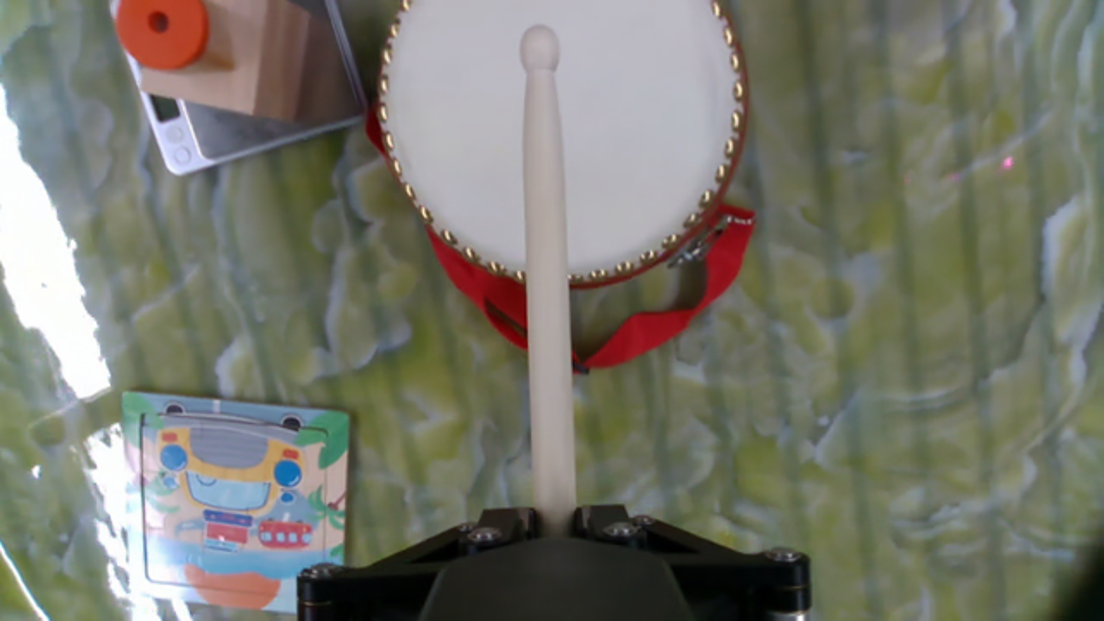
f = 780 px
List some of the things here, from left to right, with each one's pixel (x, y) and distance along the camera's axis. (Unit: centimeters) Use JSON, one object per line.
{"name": "silver digital scale", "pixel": [190, 137], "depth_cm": 46.4}
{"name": "wooden block", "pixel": [254, 61], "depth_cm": 38.9}
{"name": "orange round object", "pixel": [254, 590], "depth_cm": 53.4}
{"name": "white drum", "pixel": [652, 94], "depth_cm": 34.7}

